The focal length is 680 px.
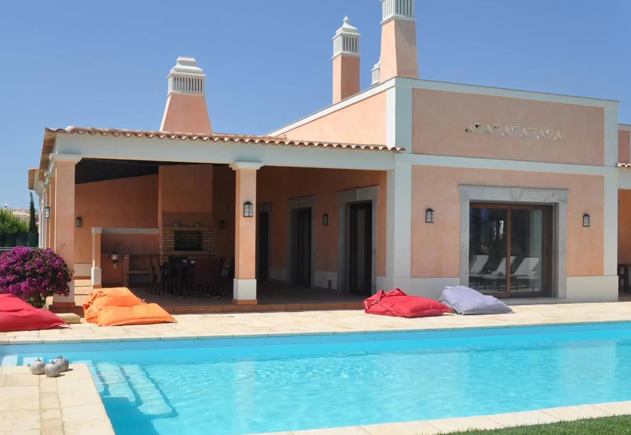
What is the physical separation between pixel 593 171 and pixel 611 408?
38.2 ft

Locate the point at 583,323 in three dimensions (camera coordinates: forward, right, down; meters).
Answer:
(12.06, 4.75, 1.88)

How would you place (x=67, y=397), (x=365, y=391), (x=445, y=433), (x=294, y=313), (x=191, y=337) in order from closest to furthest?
(x=445, y=433) < (x=67, y=397) < (x=365, y=391) < (x=191, y=337) < (x=294, y=313)

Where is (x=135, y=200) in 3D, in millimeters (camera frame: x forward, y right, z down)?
(21059, -5548, -506)

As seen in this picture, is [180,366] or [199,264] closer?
[180,366]

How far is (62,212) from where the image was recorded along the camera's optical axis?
12.3 metres

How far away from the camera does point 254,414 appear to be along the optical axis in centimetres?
659

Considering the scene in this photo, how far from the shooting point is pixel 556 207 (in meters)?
16.1

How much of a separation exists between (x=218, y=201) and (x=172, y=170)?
13.0 feet

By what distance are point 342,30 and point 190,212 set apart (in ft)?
23.2

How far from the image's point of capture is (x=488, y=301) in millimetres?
13574

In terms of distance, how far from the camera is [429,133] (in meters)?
14.8

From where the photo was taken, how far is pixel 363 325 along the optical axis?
447 inches

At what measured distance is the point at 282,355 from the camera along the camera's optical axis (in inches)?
380

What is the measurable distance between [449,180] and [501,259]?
7.77 ft

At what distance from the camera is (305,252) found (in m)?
19.3

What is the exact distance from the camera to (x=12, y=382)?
20.9 feet

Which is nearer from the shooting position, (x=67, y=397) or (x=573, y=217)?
(x=67, y=397)

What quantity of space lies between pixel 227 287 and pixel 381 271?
4.16m

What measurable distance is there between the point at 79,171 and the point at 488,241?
10359mm

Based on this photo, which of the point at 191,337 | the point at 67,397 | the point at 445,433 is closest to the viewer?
the point at 445,433

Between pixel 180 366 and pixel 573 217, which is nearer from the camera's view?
pixel 180 366

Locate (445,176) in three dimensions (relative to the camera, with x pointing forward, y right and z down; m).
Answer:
(14.94, 2.83, -0.90)
